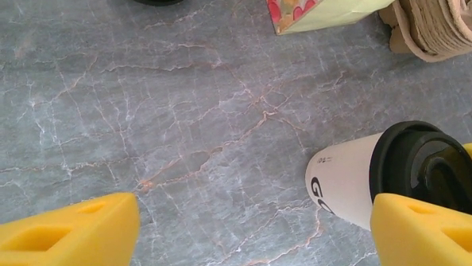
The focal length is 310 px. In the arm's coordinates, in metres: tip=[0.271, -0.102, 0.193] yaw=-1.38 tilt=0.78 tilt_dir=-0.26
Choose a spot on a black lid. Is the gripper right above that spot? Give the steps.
Black lid: at (419, 162)
Going straight down, the gripper lands at: (168, 182)
Gap right in the picture ~ 0.138 m
Gap up in the picture ~ 0.013 m
Picture right, in the arm's axes = (cos(yaw), sin(yaw)) = (cos(-1.38), sin(-1.38)) = (0.190, -0.982)
Picture up, in the arm's axes = (-sin(yaw), cos(yaw)) = (0.982, 0.190)
Move = gap right * picture right + gap up * picture up = 0.138 * (0.190, -0.982) + 0.013 * (0.982, 0.190) = (0.039, -0.133) m
Goal = tip + move = (0.271, -0.102) + (0.039, -0.133) = (0.310, -0.235) m
Distance to move = sqrt(0.039**2 + (-0.133)**2) = 0.139 m
Lined up (within 0.02 m)? 0.139 >= 0.02, so no
